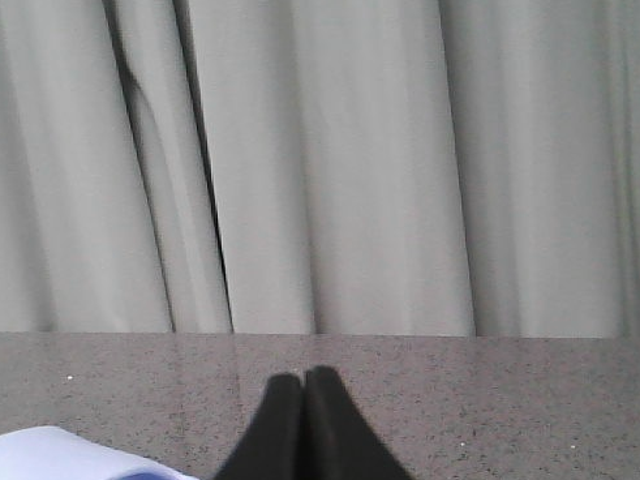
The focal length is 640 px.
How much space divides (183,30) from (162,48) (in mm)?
32

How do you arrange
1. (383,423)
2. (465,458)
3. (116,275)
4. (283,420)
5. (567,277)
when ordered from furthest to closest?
(116,275), (567,277), (383,423), (465,458), (283,420)

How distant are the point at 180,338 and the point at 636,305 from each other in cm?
47.6

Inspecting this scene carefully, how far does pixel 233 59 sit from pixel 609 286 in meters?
0.425

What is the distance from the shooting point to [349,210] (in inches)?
26.58

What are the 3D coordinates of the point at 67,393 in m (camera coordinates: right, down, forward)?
(-0.243, 0.147, 0.610)

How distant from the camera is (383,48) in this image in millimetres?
616

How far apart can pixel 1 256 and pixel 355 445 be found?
804 millimetres

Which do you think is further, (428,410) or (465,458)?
(428,410)

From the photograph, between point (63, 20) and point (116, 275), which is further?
point (116, 275)

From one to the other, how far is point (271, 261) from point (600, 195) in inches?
12.97

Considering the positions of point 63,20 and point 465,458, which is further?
point 63,20

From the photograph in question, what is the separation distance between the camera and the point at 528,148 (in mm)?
599

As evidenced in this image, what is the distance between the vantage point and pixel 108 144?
0.714 m

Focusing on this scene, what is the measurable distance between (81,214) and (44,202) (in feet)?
0.209

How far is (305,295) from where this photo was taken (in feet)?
2.275

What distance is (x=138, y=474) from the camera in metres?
0.307

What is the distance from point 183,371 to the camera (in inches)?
24.95

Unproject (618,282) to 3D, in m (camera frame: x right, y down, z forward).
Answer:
(0.279, 0.040, 0.608)

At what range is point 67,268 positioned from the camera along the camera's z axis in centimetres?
78.6

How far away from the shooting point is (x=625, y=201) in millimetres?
602

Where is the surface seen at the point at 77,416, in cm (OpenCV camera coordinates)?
(-21.3, 15.5, 55.8)

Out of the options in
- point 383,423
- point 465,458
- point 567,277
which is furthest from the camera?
point 567,277
